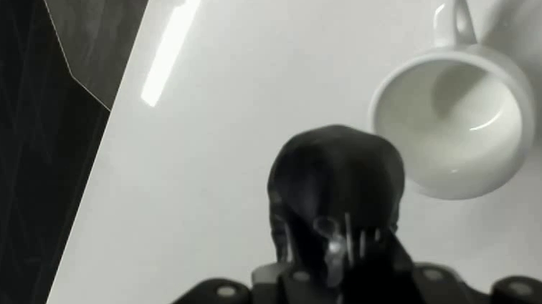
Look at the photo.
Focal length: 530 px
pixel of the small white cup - (453,124)
